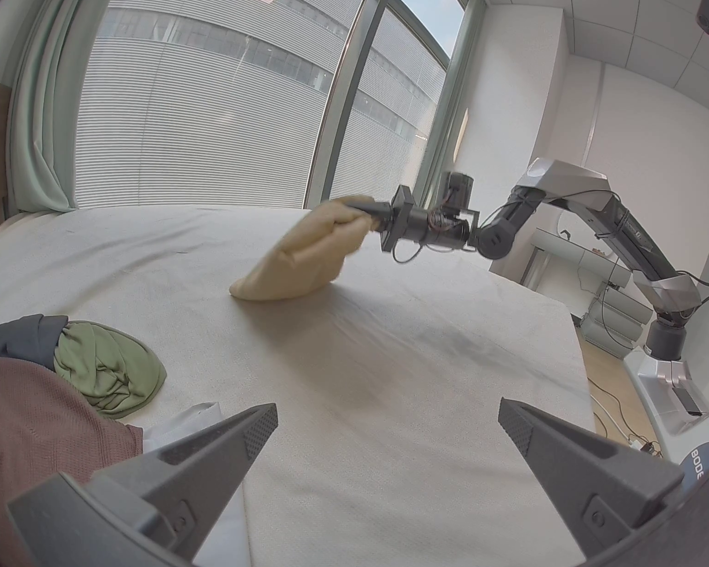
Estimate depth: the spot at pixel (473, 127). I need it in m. 1.730 metres
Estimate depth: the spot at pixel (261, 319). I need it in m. 0.355 metres
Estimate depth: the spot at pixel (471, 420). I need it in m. 0.255 metres
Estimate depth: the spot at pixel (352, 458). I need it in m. 0.195 metres
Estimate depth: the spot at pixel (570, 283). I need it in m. 1.894 metres
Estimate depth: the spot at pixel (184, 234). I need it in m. 0.598 metres
